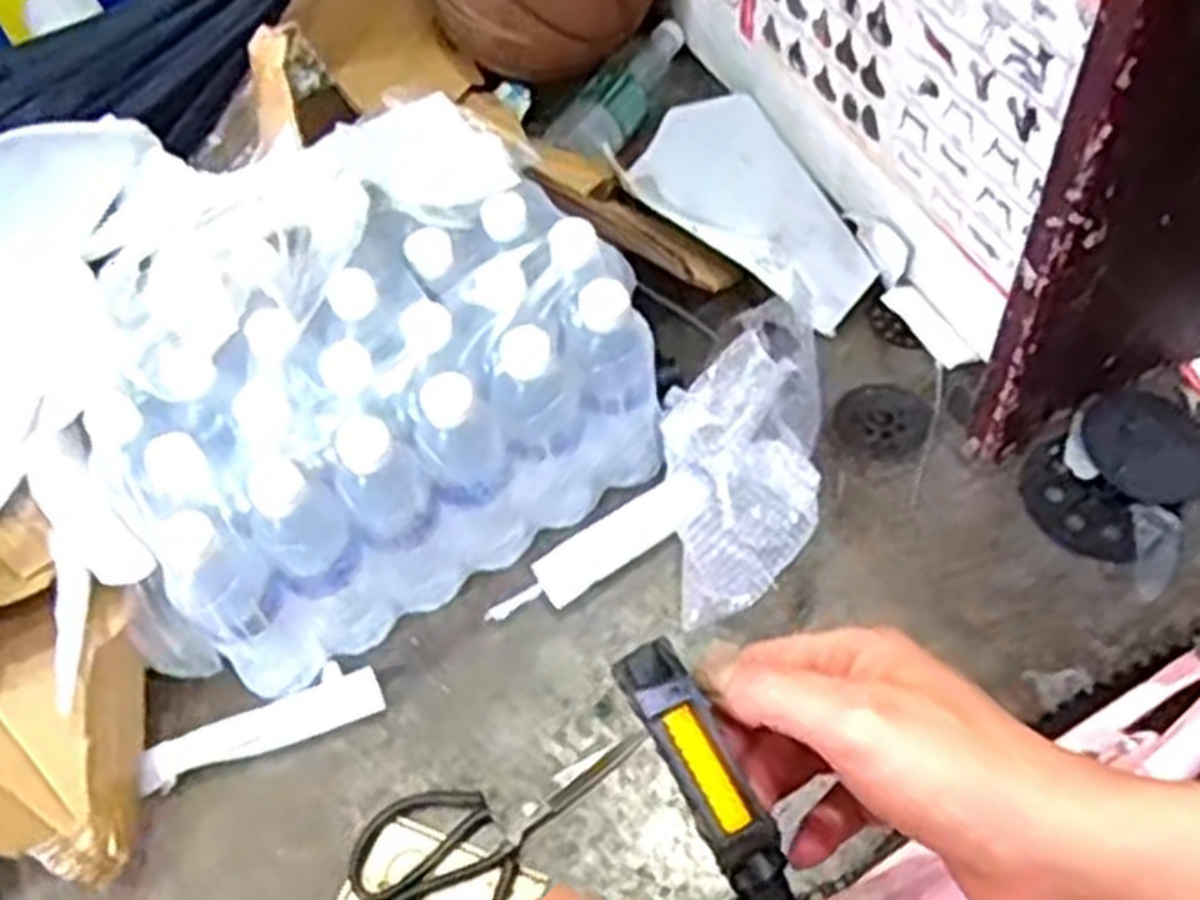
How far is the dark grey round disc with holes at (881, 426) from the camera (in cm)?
96.1
